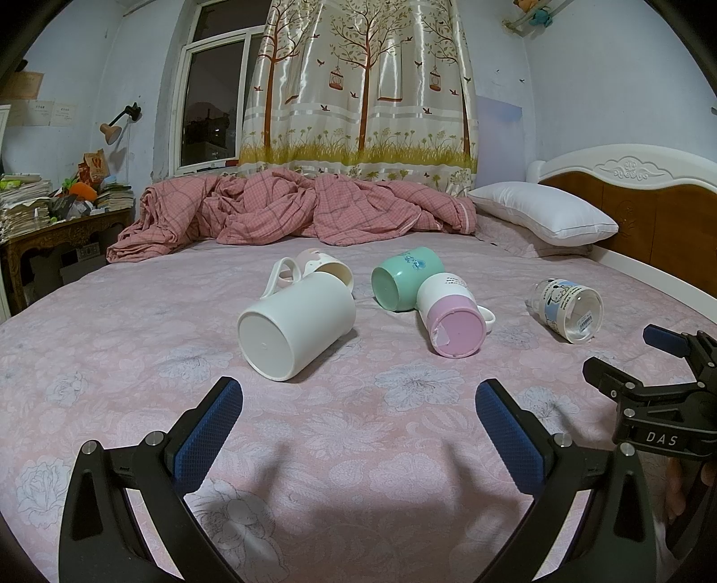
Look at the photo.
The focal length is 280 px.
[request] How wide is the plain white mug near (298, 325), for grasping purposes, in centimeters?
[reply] 8.1 cm.
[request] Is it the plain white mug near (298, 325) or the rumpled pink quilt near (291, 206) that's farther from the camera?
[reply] The rumpled pink quilt.
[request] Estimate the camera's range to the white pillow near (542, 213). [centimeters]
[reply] 74.5 cm.
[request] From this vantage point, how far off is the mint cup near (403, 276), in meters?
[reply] 0.388 m.
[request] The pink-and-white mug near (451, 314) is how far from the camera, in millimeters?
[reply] 279 mm.
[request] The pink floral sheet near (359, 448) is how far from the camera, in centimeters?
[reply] 17.1 cm.
